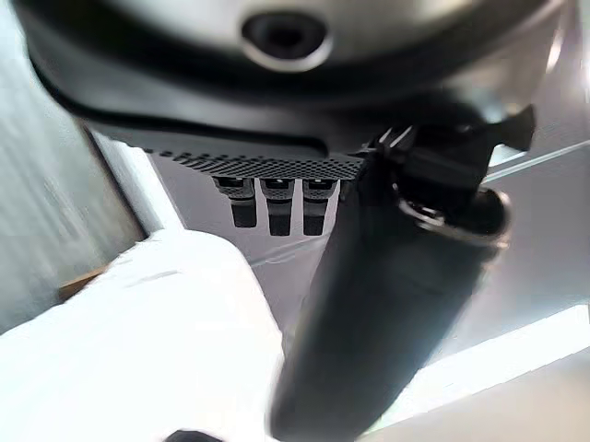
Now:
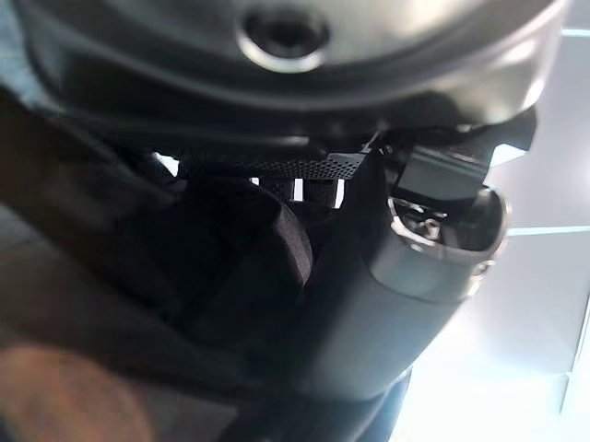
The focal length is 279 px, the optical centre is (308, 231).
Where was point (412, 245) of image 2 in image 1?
moved
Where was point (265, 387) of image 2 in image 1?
out of view
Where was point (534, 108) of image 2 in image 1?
on the gripper
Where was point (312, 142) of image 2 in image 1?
on the gripper
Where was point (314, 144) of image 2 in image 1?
on the gripper
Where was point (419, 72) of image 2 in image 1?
on the gripper
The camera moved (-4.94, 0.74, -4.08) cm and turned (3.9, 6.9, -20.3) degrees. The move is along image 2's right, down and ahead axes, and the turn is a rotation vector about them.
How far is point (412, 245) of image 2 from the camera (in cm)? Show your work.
Match in image 1: it moved, so can't triangulate
Depth by eye ≈ 5.8 cm
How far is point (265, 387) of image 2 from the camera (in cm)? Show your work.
Match in image 1: out of view, so can't triangulate
Depth by eye ≈ 8.2 cm
